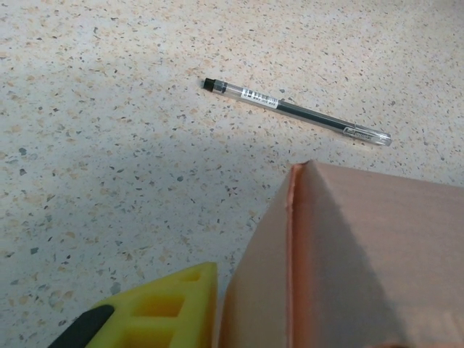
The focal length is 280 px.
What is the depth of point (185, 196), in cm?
15.3
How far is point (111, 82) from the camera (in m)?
0.18
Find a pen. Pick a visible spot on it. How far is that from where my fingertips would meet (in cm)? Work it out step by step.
Where the fingertips would meet: pixel (235, 277), depth ~ 9.3 cm
Pen: pixel (216, 86), depth ~ 19.0 cm
Ahead = object depth - fingertip depth = 19.0 - 9.3 = 9.7 cm
Right of the fingertips ~ -1.2 cm
Down from the fingertips ~ -9.3 cm
Total distance = sqrt(ahead**2 + right**2 + down**2) = sqrt(9.7**2 + (-1.2)**2 + (-9.3)**2) = 13.5 cm
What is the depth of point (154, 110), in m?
0.17
